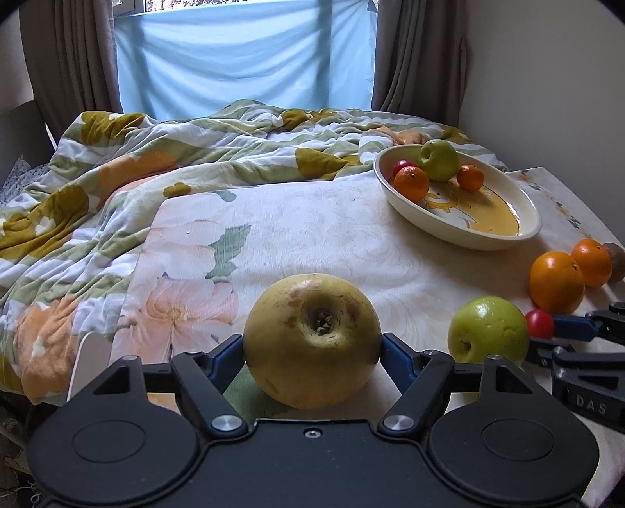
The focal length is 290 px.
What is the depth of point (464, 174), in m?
0.298
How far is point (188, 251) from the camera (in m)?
0.233
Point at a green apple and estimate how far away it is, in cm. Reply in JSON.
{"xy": [489, 325], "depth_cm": 13.2}
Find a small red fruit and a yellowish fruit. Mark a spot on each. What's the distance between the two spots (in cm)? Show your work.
Small red fruit: pixel (541, 325), depth ≈ 15.6 cm
Yellowish fruit: pixel (309, 360), depth ≈ 11.2 cm
Difference across the image ≈ 16.3 cm
Depth difference = 15.6 - 11.2 = 4.4 cm
Distance = sqrt(difference across the image^2 + depth difference^2) = sqrt(16.3^2 + 4.4^2) = 16.9 cm
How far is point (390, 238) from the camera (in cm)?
24.8
